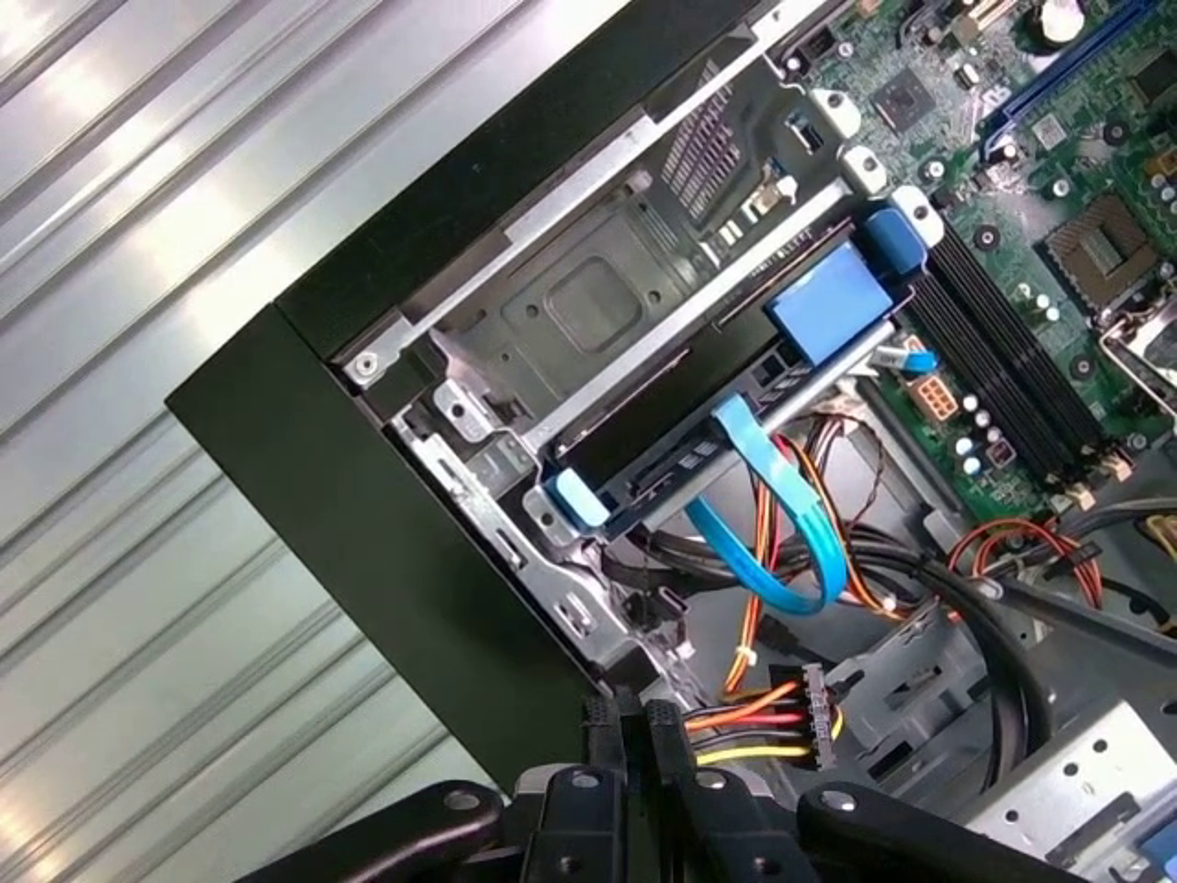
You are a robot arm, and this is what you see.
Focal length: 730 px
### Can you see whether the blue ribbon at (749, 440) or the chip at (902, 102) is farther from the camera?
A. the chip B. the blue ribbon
A. the chip

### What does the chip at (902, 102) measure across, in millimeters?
23 mm

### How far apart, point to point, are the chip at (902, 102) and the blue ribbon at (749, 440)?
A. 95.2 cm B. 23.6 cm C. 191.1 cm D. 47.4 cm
B. 23.6 cm

